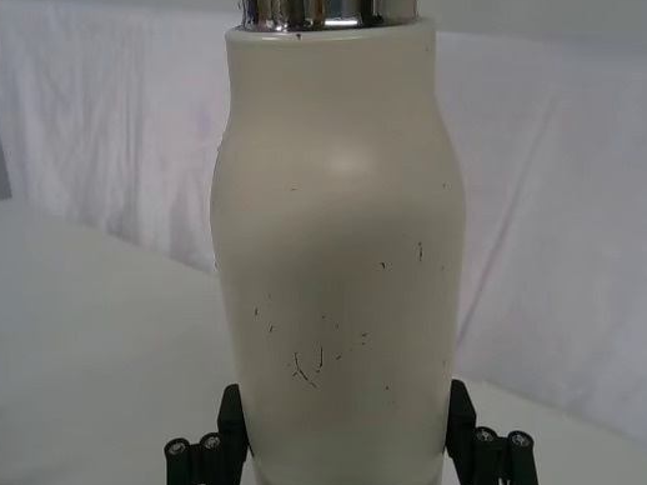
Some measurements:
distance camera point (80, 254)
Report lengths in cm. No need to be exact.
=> 63
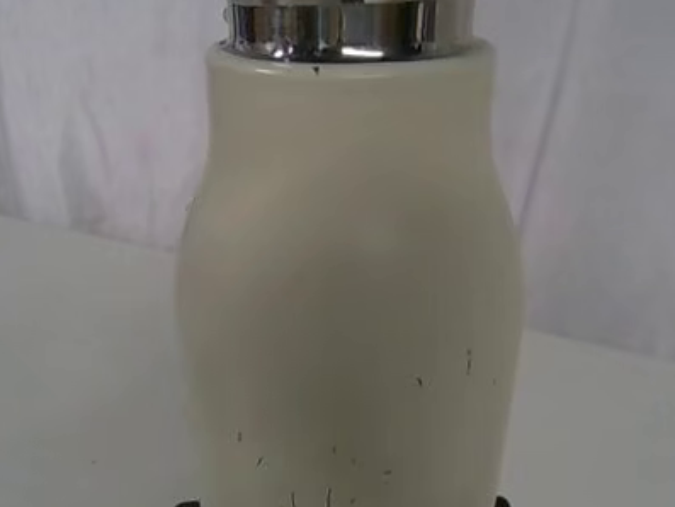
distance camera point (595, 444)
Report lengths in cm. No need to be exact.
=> 33
